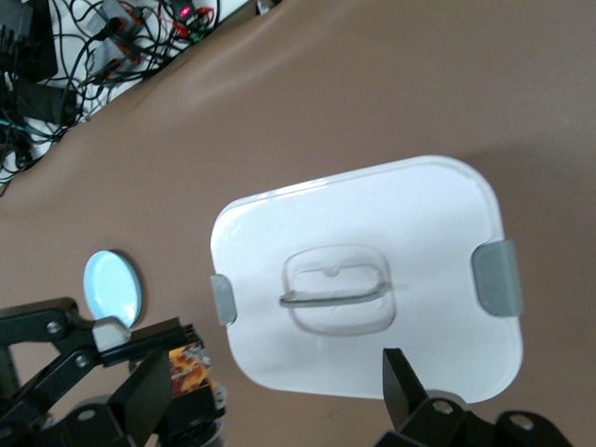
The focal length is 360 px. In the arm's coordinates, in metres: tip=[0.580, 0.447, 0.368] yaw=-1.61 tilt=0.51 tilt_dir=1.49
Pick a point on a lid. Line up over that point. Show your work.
Lid: pixel (372, 223)
Where the gripper would land: (394, 265)
Offset right in the picture ≈ -0.022 m
Offset up in the picture ≈ 0.040 m
Picture right, in the arm's axes = (cos(yaw), sin(yaw)) = (cos(-1.61), sin(-1.61)) = (-0.039, -0.999)
Picture up, in the arm's axes = (-sin(yaw), cos(yaw)) = (0.999, -0.039)
Move = offset right × picture right + offset up × picture up = -0.022 × (-0.039, -0.999) + 0.040 × (0.999, -0.039) = (0.041, 0.020) m
Target = tip + move = (0.580, 0.447) + (0.041, 0.020) = (0.621, 0.467) m
Distance to move = √(0.041² + 0.020²) = 0.046 m
Lined up to begin with (within 0.02 m)? 0.046 ≥ 0.02, so no
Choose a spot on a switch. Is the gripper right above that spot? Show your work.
Switch: pixel (191, 365)
Where the gripper would land: (394, 265)
Offset right in the picture ≈ -0.092 m
Offset up in the picture ≈ -0.042 m
Picture right, in the arm's axes = (cos(yaw), sin(yaw)) = (cos(-1.61), sin(-1.61)) = (-0.039, -0.999)
Picture up, in the arm's axes = (-sin(yaw), cos(yaw)) = (0.999, -0.039)
Move = offset right × picture right + offset up × picture up = -0.092 × (-0.039, -0.999) + (-0.042) × (0.999, -0.039) = (-0.038, 0.094) m
Target = tip + move = (0.580, 0.447) + (-0.038, 0.094) = (0.542, 0.541) m
Distance to move = √((-0.038)² + 0.094²) = 0.101 m
Lined up (within 0.02 m)? 0.101 ≥ 0.02, so no
